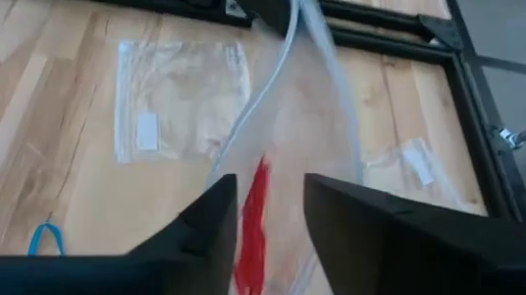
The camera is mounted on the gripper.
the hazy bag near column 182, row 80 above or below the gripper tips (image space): above
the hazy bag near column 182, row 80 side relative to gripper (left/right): left
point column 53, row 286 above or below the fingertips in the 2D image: below
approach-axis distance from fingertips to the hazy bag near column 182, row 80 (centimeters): 29
